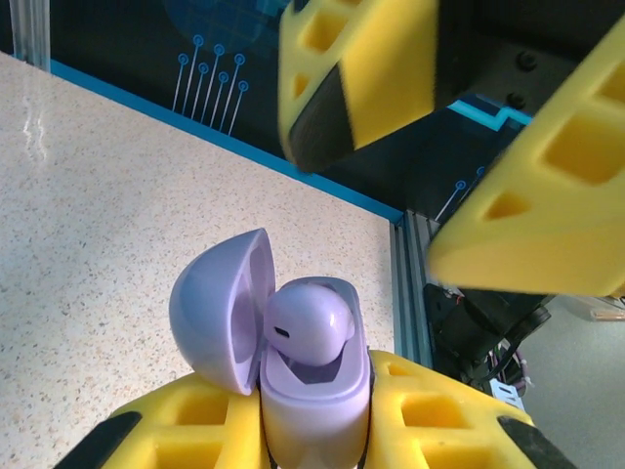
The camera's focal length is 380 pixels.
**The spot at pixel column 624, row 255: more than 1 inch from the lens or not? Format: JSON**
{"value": true}

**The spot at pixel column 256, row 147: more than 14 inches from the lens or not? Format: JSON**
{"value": true}

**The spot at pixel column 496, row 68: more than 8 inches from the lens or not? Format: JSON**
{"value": false}

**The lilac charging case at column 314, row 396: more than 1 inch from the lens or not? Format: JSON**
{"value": true}

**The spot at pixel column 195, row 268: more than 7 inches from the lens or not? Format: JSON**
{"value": false}

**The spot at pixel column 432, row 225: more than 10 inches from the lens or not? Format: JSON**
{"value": true}

